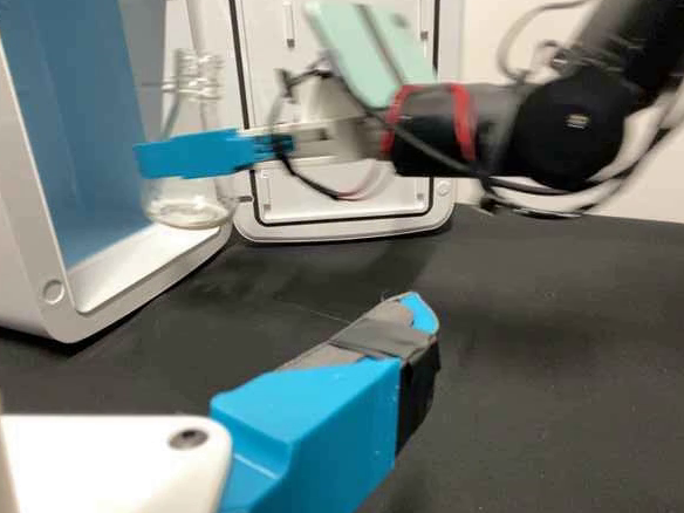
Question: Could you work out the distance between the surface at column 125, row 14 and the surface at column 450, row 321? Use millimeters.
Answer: approximately 463 mm

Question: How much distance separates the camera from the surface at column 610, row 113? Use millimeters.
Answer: approximately 302 mm

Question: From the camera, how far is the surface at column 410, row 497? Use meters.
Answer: approximately 0.289 m

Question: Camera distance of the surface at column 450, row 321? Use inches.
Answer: approximately 18.0 in

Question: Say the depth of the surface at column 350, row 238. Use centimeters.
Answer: approximately 63.4 cm

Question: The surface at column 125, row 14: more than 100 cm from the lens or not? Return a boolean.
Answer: false

